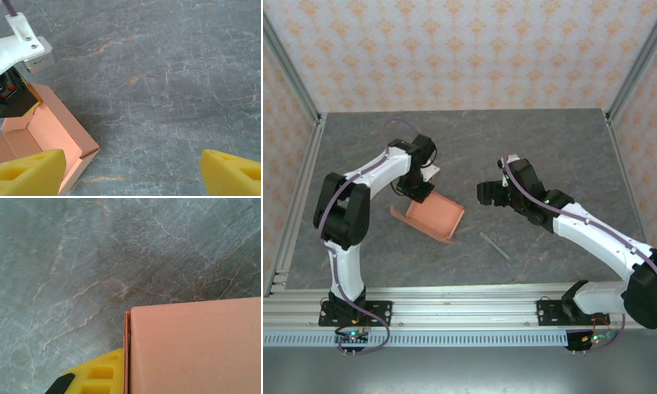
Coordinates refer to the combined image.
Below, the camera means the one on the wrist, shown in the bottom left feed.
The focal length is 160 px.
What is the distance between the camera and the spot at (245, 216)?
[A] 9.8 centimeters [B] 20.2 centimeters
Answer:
[A]
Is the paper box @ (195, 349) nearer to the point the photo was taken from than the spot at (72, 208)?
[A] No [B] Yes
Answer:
[B]
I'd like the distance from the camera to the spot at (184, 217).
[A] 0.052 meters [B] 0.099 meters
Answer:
[B]
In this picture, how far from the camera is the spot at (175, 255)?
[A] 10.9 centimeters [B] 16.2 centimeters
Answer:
[A]
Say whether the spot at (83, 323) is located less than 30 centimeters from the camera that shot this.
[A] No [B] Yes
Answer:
[B]
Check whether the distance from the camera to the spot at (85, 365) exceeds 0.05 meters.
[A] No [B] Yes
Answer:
[B]
